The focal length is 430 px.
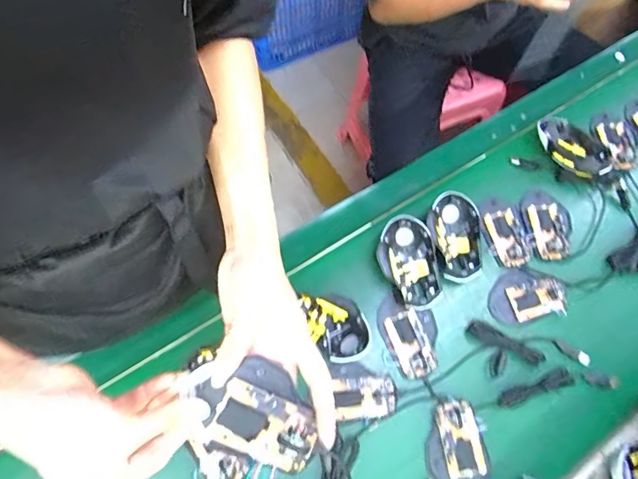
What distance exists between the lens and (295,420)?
34.5 cm

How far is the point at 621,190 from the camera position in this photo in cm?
60.9

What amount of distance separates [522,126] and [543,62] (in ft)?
0.666

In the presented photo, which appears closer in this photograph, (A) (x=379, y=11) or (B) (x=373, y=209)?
(B) (x=373, y=209)

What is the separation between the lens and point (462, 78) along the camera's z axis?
3.263 ft

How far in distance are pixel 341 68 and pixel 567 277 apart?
1199 millimetres

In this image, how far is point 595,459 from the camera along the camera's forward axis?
1.683 ft

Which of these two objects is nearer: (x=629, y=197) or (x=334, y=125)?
(x=629, y=197)

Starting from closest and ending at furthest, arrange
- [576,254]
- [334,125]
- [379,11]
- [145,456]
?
[145,456]
[576,254]
[379,11]
[334,125]

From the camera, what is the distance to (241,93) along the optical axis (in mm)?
396

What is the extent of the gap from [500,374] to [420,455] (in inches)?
5.59

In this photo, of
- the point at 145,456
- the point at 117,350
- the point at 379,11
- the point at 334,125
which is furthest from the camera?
the point at 334,125

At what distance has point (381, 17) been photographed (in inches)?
30.35

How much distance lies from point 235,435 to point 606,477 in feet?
1.441

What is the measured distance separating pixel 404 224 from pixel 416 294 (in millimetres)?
97

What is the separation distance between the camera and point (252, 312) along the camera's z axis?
0.362 meters

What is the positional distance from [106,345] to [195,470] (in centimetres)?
17.9

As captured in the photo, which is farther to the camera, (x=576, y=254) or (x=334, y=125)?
(x=334, y=125)

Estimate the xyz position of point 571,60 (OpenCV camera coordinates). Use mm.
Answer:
(541, -384, 861)

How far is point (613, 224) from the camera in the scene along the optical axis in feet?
2.002

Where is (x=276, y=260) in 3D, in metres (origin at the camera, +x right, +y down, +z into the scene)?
(-0.034, 0.017, 0.369)

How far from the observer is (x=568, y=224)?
0.605 m

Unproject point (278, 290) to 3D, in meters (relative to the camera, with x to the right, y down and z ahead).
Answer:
(-0.032, 0.042, 0.360)
